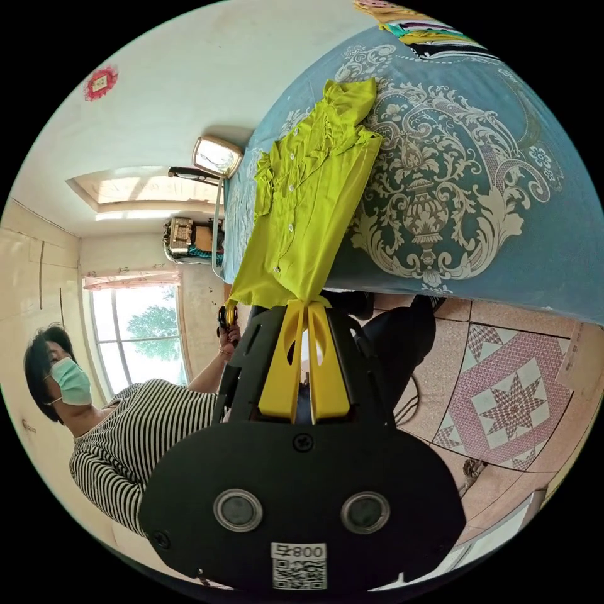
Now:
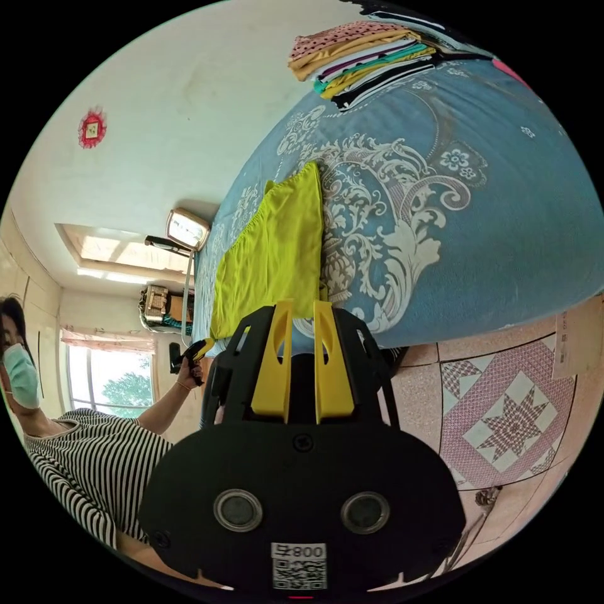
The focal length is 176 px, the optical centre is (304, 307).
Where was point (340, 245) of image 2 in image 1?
[431, 187]
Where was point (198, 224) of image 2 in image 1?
[229, 149]
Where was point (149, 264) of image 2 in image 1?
[172, 196]
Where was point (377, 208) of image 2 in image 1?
[473, 166]
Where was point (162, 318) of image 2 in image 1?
[187, 249]
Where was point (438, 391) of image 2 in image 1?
[461, 348]
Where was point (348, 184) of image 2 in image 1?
[439, 132]
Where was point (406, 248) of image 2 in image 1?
[496, 213]
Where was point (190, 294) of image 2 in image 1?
[220, 224]
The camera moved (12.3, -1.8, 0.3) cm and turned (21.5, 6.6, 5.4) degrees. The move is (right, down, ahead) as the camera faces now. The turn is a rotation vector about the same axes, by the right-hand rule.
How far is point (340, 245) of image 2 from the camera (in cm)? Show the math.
Match in image 1: (431, 187)
Lens distortion: too large to triangulate
Estimated depth ≈ 33.2 cm
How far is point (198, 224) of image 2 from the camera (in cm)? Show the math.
Match in image 1: (229, 149)
Lens distortion: too large to triangulate
Estimated depth ≈ 147.1 cm
